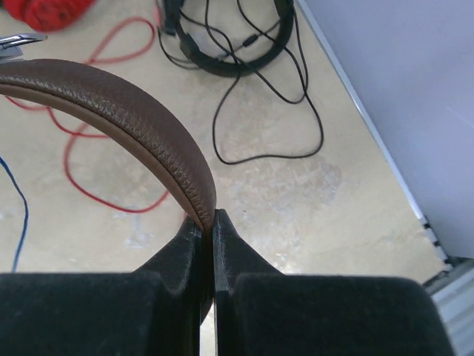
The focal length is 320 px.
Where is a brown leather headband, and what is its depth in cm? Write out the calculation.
Position in the image: (67, 85)
Edges: (21, 61), (215, 189)
Size in the image = √((215 - 21)² + (189 - 61)²) = 232 px
Physical size ≈ 7.7 cm
Distance from the camera = focal length × physical size / size in the image = 320 × 7.7 / 232 = 10.6 cm
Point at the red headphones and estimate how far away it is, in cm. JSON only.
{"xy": [49, 15], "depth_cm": 36.8}
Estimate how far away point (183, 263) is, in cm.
8.5
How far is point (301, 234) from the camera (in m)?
0.431
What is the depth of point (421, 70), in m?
0.385
